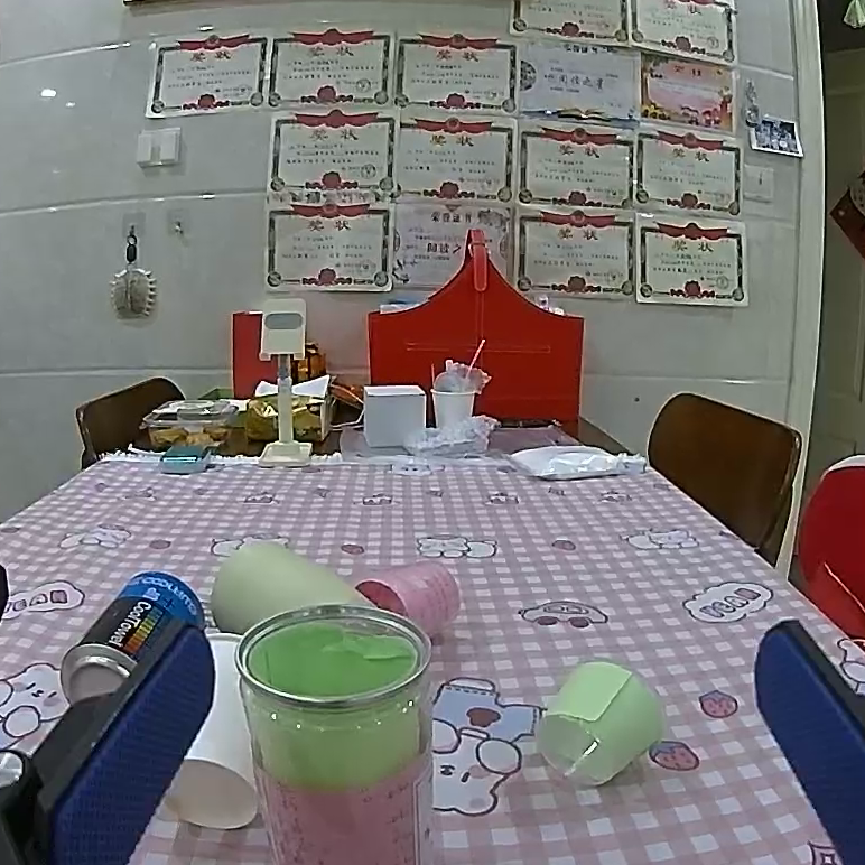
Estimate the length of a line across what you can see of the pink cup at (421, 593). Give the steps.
Actual size ≈ 6.5 cm
Opposite edges: (383, 569), (457, 616)
Size in pixels = √((457 - 383)² + (616 - 569)²) = 88 px
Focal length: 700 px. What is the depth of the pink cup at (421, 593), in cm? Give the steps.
Depth = focal length × actual size / size in pixels = 700 × 6.5 / 88 = 51.7 cm
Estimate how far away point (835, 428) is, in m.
2.39
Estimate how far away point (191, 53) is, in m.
1.32
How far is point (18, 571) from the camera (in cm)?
55.3
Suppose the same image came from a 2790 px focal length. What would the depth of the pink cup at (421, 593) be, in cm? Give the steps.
Depth = focal length × actual size / size in pixels = 2790 × 6.5 / 88 = 206.1 cm
